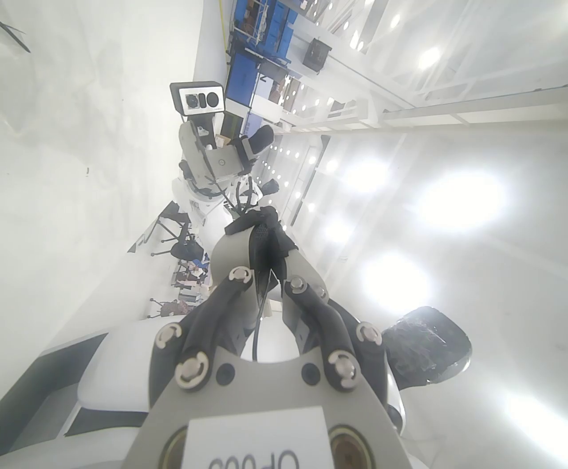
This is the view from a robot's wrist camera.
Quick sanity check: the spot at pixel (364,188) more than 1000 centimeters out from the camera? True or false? false
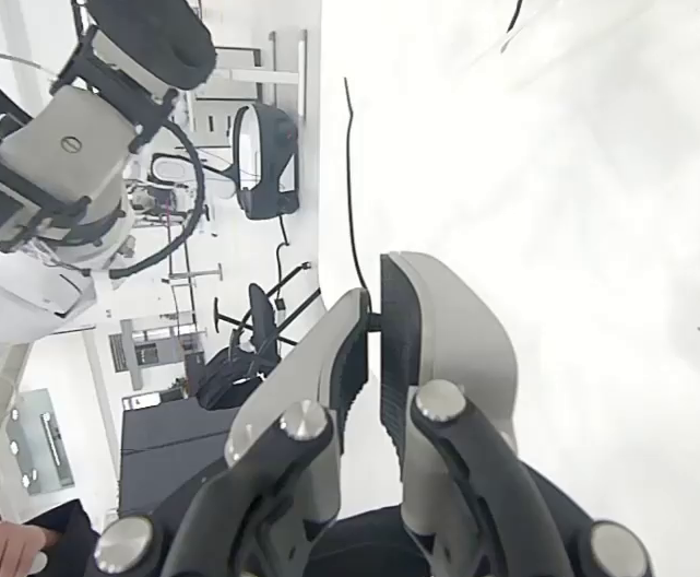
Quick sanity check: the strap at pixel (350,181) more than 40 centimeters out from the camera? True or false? true
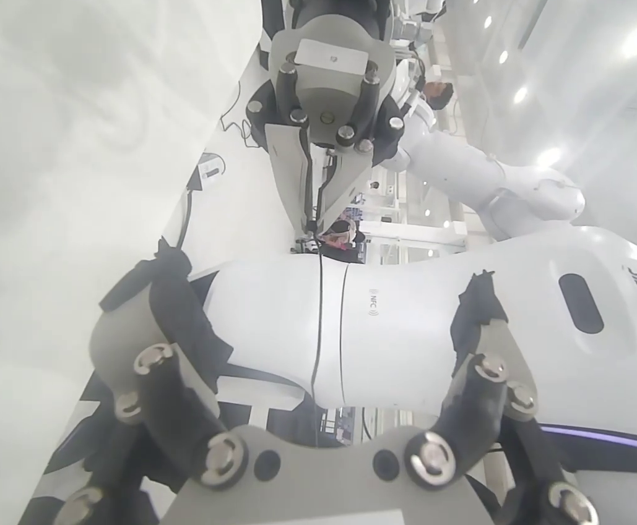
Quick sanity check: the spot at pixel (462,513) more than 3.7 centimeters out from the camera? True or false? true
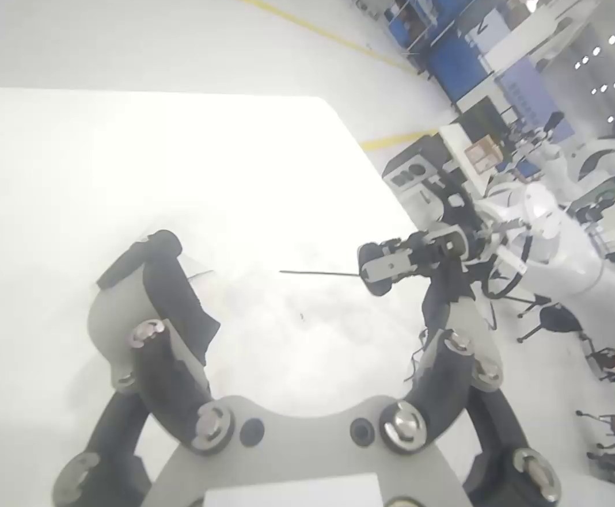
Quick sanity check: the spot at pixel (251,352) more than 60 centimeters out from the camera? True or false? false
